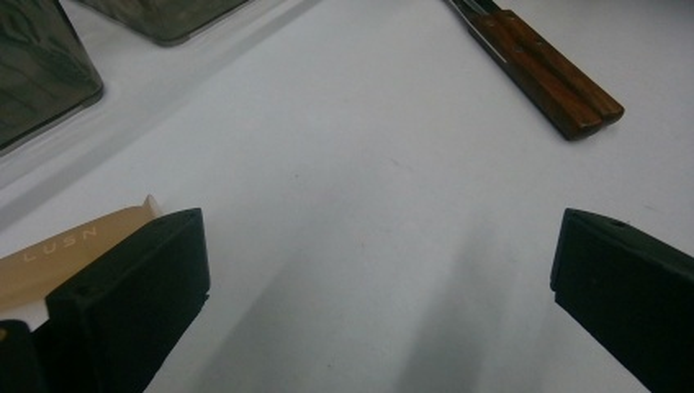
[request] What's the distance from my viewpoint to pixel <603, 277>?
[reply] approximately 6.6 cm
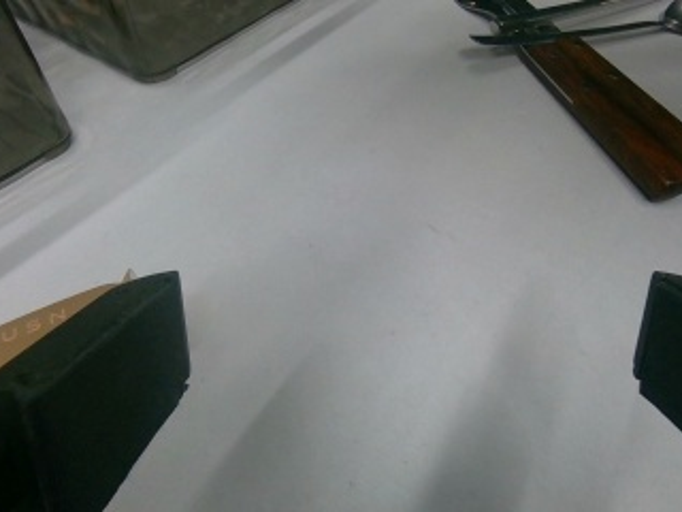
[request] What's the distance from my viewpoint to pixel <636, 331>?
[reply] approximately 13.3 cm
